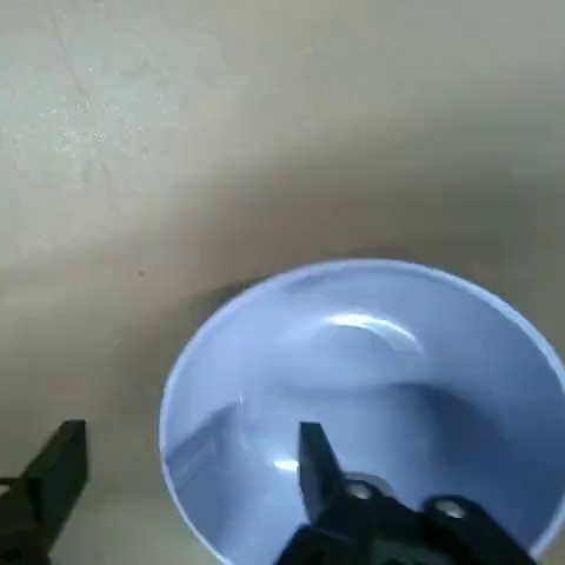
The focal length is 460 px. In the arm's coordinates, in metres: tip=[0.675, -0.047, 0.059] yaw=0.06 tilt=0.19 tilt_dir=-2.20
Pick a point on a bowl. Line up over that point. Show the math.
Bowl: at (437, 393)
Where the gripper would land: (207, 398)
Offset right in the image ~ 0.092 m
Offset up in the image ~ -0.001 m
Image right, in the arm's axes = (cos(yaw), sin(yaw)) = (cos(0.06), sin(0.06)) = (0.998, 0.060)
Image up, in the arm's axes = (-sin(yaw), cos(yaw)) = (-0.060, 0.998)
Move = offset right * image right + offset up * image up = 0.092 * (0.998, 0.060) + (-0.001) * (-0.060, 0.998) = (0.092, 0.005) m
New position = tip + move = (0.675, -0.047) + (0.092, 0.005) = (0.767, -0.042) m
Length of the move = sqrt(0.092**2 + 0.005**2) = 0.092 m
Lined up already (within 0.02 m)? 0.092 >= 0.02, so no
